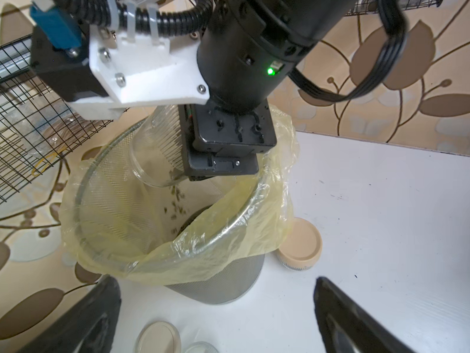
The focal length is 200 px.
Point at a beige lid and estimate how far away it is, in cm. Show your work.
Pixel: (298, 253)
Endpoints: (289, 268), (313, 225)
Size in pixels = √((313 - 289)² + (268 - 225)²) = 49 px
True size ≈ 8.3 cm
Depth = focal length · true size / size in pixels = 200 · 8.3 / 49 = 33.9 cm
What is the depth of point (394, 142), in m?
0.57
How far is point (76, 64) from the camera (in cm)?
11.4
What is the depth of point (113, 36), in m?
0.12
